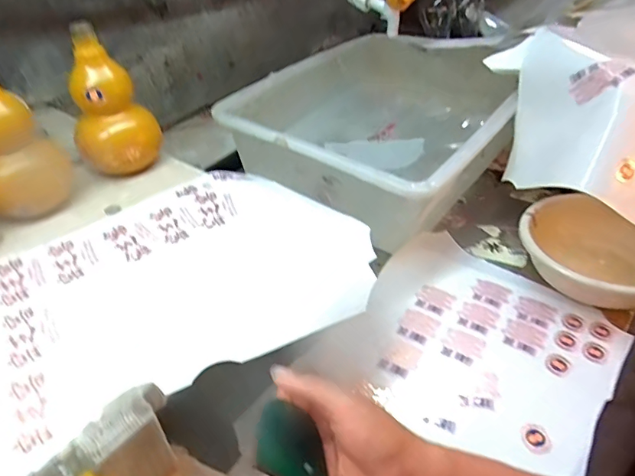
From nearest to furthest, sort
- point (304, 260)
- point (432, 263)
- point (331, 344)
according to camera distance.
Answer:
point (304, 260), point (331, 344), point (432, 263)

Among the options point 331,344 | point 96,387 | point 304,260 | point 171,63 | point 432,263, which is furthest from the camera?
point 171,63

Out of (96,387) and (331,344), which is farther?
(331,344)

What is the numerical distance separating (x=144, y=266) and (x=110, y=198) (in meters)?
0.14

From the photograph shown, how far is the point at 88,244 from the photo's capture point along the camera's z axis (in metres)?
0.51

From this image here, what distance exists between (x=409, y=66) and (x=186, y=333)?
27.50 inches

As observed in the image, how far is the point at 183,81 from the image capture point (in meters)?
0.97

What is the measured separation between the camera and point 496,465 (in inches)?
12.64

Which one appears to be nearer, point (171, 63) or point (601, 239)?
point (601, 239)

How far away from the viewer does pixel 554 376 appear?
50.6cm

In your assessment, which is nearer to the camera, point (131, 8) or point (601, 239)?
point (601, 239)

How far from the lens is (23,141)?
0.51m

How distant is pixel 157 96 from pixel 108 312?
24.42 inches

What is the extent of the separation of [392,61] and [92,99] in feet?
1.91

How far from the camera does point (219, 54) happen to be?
102.3 centimetres

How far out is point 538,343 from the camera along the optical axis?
0.54m

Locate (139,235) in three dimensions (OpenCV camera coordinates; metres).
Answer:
(-0.194, -0.003, 0.518)

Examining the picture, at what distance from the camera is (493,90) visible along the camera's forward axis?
31.85 inches

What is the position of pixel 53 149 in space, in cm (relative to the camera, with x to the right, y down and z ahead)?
(-29.6, -9.9, 53.4)

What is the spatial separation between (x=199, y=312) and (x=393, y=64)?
2.225 feet

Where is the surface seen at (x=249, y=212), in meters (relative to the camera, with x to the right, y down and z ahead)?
(-0.078, -0.029, 0.544)

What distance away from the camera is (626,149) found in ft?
1.87

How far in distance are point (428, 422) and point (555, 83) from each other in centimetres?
47.1
